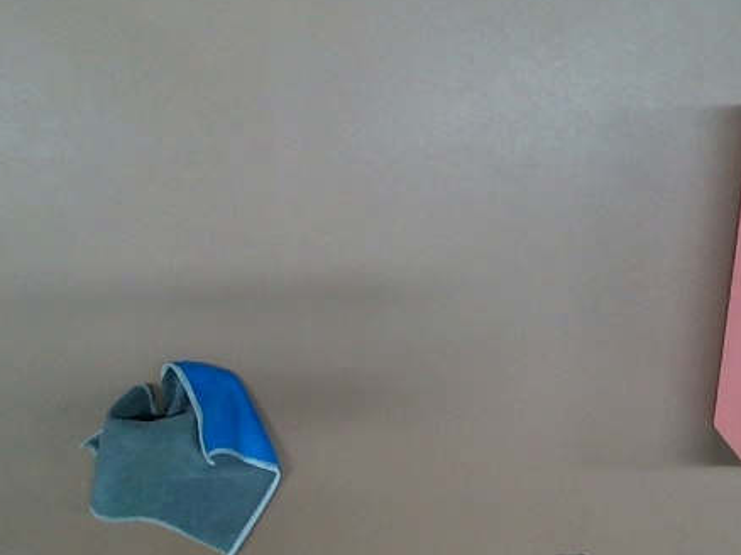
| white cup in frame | No. |
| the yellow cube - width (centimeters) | Yellow cube not found. |
| measured depth of the cloth (centimeters) | 62.5 |
